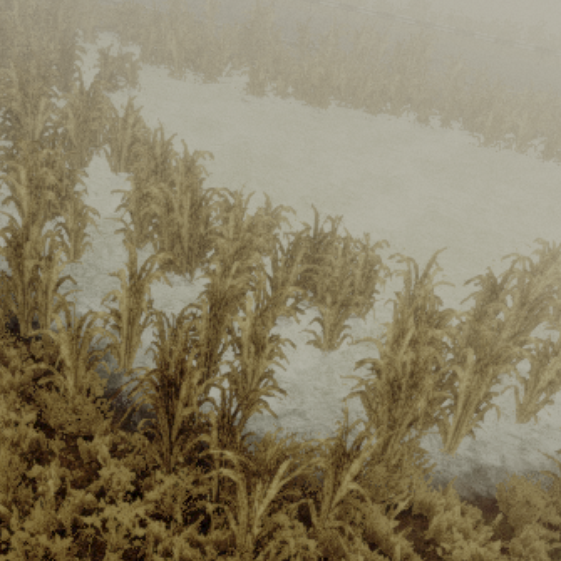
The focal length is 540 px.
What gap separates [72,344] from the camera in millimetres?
5635

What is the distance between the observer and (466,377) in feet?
19.7

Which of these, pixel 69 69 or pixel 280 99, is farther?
pixel 280 99

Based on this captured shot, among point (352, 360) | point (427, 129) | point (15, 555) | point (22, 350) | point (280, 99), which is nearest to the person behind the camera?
point (15, 555)

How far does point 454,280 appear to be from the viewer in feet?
35.3

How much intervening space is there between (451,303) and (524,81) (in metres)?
16.9

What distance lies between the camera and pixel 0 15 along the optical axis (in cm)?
1399

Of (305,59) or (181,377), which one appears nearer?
(181,377)

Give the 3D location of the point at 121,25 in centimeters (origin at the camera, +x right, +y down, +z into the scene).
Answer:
(-551, -880, 1895)

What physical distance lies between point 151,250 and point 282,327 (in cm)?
290

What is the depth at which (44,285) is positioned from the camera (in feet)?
22.2

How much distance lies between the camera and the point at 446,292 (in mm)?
10332

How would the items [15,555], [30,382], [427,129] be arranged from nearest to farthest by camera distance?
[15,555]
[30,382]
[427,129]

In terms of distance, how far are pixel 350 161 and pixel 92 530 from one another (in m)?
12.4

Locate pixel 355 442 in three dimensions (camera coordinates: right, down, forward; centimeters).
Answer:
(62, 134, 437)

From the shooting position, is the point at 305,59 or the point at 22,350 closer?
the point at 22,350

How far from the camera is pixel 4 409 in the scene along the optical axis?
5298mm

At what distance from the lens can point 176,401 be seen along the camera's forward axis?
4.88 metres

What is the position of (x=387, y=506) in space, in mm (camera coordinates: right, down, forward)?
(1157, 2444, 5688)

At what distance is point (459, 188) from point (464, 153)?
3.06 m

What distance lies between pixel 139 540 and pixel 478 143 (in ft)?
49.8

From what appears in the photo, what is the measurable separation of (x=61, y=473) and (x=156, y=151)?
6.70 meters

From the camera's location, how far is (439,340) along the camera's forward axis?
5.97 metres
